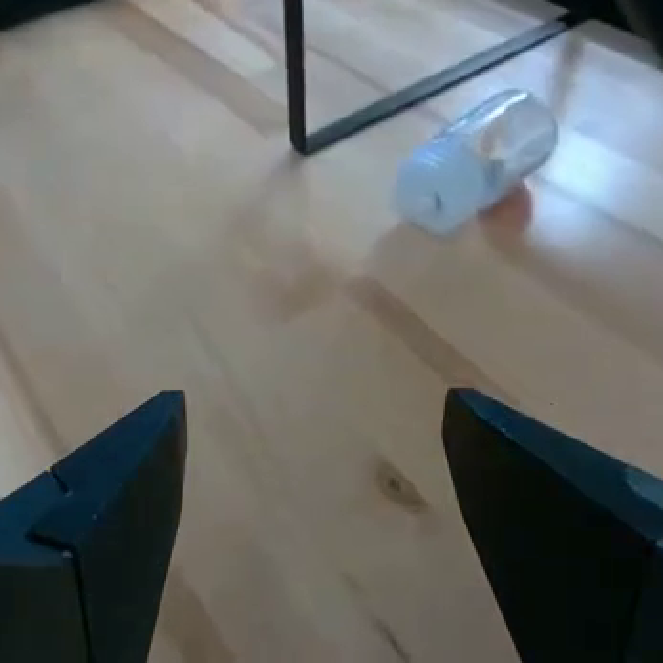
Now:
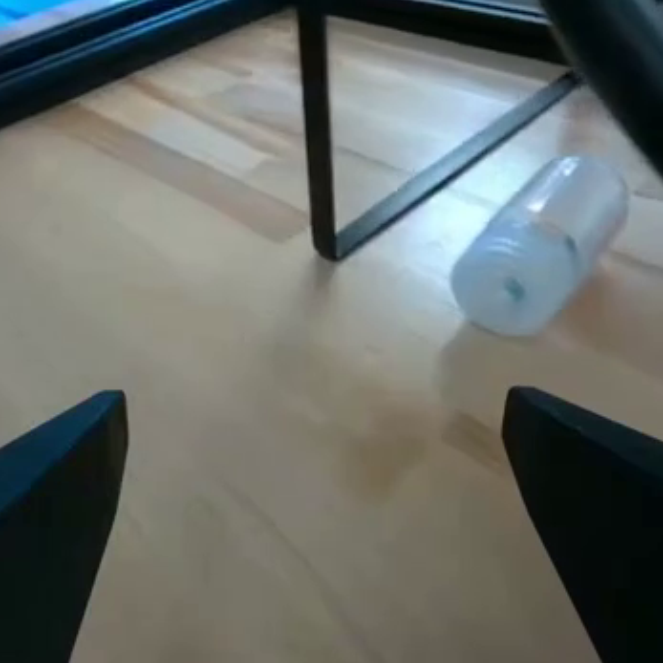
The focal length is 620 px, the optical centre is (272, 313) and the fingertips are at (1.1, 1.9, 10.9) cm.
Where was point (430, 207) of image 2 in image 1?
[399, 120]
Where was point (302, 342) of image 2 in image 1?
[264, 218]
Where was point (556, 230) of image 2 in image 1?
[482, 152]
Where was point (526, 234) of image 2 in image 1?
[453, 152]
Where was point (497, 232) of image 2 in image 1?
[432, 148]
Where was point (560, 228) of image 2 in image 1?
[487, 151]
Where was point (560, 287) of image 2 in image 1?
[475, 201]
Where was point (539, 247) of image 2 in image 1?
[462, 165]
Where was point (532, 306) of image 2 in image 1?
[447, 214]
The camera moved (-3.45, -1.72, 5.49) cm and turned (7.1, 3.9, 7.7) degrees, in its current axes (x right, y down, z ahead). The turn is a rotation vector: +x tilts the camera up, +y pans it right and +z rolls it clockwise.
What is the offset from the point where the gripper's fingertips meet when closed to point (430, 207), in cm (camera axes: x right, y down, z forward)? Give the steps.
Same point in image 1: (399, 120)
Lens distortion: small
Corrected for the turn = (399, 120) rotated by (-7.1, -3.9, -7.7) degrees = (332, 191)
Disparity in x = 332 - 430 = -98 px
Pixels from centre = 332 - 272 = 60 px
Depth = (focal length × move right - pixels from centre × move ahead) / disparity = (620 × (-3.45) - 60 × 5.49) / (-98) = (-2139 - 329.4) / (-98) = -2468.4 / (-98) = 25.2 cm
Right of the camera = (x - centre x) × depth / focal length = (430 - 272) × 25.2 / 620 = 6.4 cm
Down from the camera = (y - centre y) × depth / focal length = (207 - 313) × 25.2 / 620 = -4.3 cm
Offset = (right, down, depth) - fingertips = (6.4, -4.3, 25.2) - (1.1, 1.9, 10.9) = (5.3, -6.2, 14.3) cm
Would the fingertips close on that exact spot? no
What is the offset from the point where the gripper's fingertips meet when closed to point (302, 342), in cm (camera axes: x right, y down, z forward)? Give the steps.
Same point in image 1: (264, 218)
Lens distortion: small
Corrected for the turn = (264, 218) rotated by (-7.1, -3.9, -7.7) degrees = (215, 300)
Disparity in x = 215 - 302 = -87 px
Pixels from centre = 215 - 272 = -57 px
Depth = (focal length × move right - pixels from centre × move ahead) / disparity = (620 × (-3.45) - (-57) × 5.49) / (-87) = (-2139 - (-312.93)) / (-87) = -1826.07 / (-87) = 21.0 cm
Right of the camera = (x - centre x) × depth / focal length = (302 - 272) × 21.0 / 620 = 1.0 cm
Down from the camera = (y - centre y) × depth / focal length = (342 - 313) × 21.0 / 620 = 1.0 cm
Offset = (right, down, depth) - fingertips = (1.0, 1.0, 21.0) - (1.1, 1.9, 10.9) = (-0.1, -0.9, 10.1) cm
Would the fingertips close on that exact spot? no
